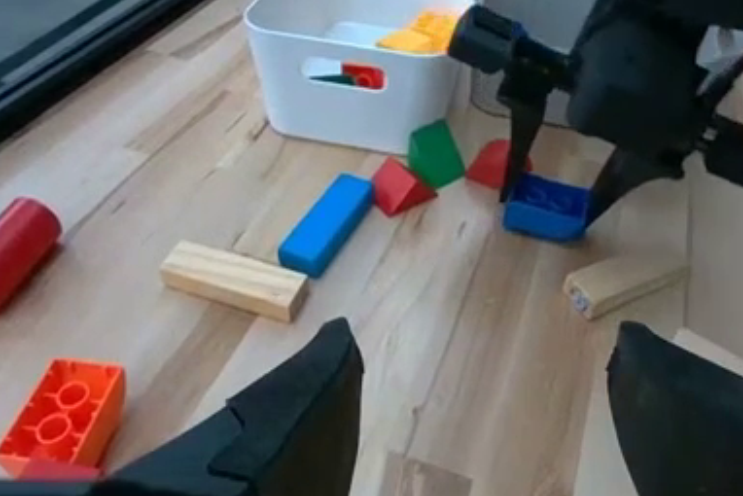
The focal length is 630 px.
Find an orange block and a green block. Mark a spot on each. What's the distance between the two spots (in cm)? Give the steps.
Orange block: pixel (65, 425), depth: about 26.2 cm
Green block: pixel (438, 164), depth: about 41.9 cm
Offset in the image plane: about 20.6 cm
Depth offset = 41.9 - 26.2 = 15.7 cm
Total distance = sqrt(offset in the image plane^2 + depth offset^2) = sqrt(20.6^2 + 15.7^2) = 25.9 cm
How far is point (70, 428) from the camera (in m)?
0.260
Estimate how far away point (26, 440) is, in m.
0.255
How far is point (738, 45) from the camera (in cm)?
43.8
